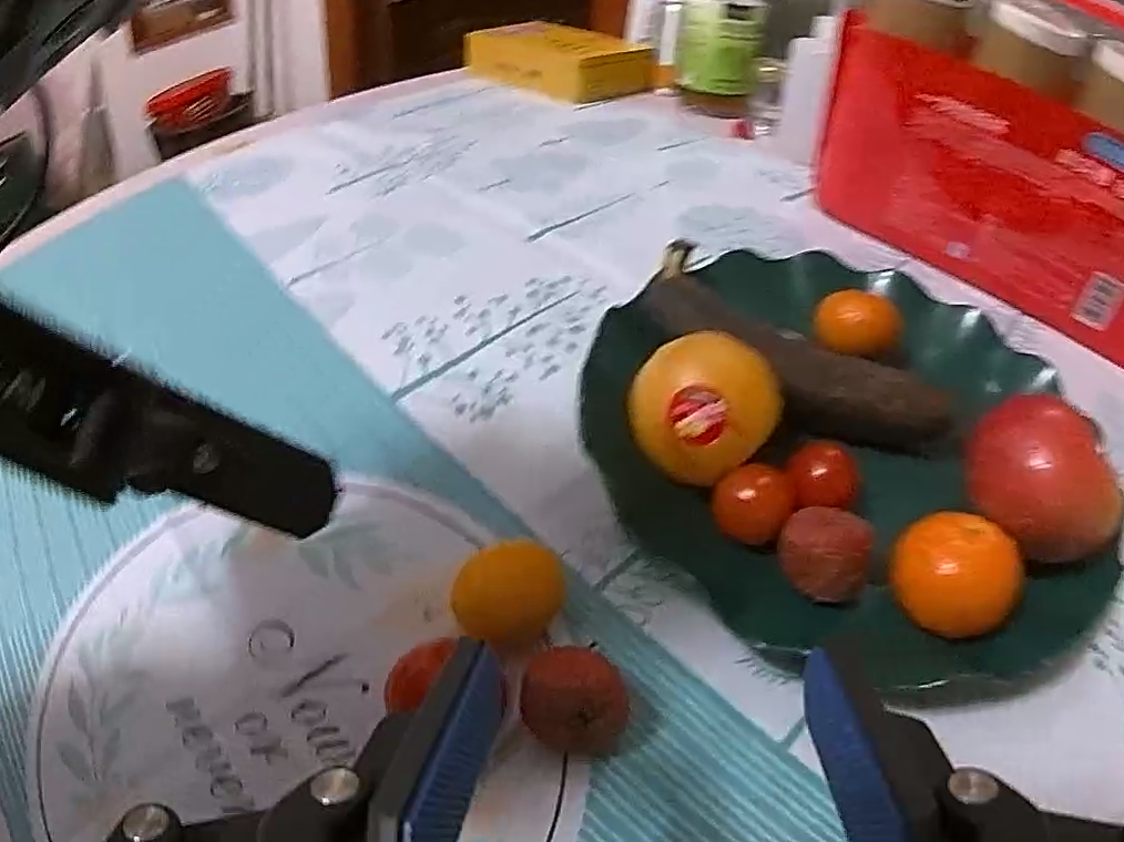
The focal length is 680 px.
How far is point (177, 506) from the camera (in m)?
0.226
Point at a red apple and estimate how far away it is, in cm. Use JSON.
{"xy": [1039, 471], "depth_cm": 21.0}
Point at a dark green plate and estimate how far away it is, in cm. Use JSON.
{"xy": [953, 347], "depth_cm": 32.6}
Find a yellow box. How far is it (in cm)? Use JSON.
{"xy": [559, 61], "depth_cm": 55.1}
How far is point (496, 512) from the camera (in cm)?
24.5
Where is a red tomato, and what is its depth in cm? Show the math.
Location: (824, 471)
Edges: (788, 474), (858, 474)
Span in pixels = 858 − 788 = 70 px
True span ≈ 2.6 cm
Depth = focal length × true span ÷ span in pixels = 680 × 2.6 ÷ 70 = 25.3 cm
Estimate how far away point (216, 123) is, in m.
1.068
